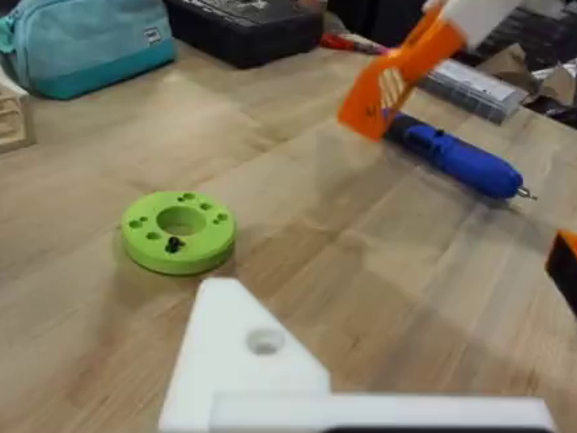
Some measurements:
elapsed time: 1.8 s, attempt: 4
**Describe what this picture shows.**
A wooden tabletop holds a round green part with holes, a blue pen-shaped tool, a teal pouch and a dark case, with white and orange gripper parts in the foreground.

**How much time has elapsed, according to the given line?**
1.8 s

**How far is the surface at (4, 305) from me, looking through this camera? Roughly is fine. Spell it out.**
thirty-three centimetres

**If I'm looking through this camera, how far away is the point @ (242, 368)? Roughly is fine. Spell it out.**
ten centimetres

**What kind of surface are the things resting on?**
A light wooden tabletop

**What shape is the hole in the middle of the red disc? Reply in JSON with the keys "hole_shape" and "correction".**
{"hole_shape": "round", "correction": "The disc is green, not red."}

